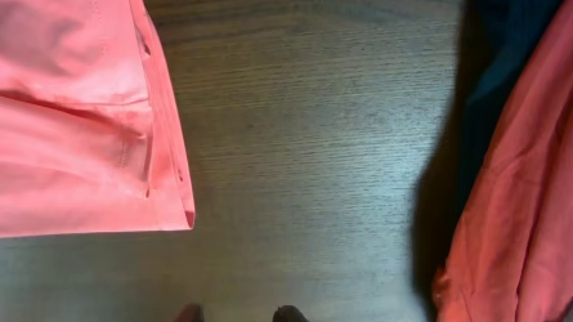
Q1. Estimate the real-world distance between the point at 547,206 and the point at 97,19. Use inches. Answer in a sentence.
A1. As the crow flies, the point at 547,206 to the point at 97,19 is 10.5 inches.

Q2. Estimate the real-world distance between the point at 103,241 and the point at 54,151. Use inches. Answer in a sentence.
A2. As the crow flies, the point at 103,241 to the point at 54,151 is 3.2 inches.

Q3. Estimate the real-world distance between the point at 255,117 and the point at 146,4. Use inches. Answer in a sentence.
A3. As the crow flies, the point at 255,117 to the point at 146,4 is 3.5 inches.

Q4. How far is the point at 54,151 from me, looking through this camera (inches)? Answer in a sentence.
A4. The camera is separated from the point at 54,151 by 9.8 inches.

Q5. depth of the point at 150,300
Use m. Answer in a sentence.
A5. The point at 150,300 is at a depth of 0.333 meters.

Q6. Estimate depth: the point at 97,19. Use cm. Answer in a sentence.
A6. From the lens, the point at 97,19 is about 21.2 centimeters away.

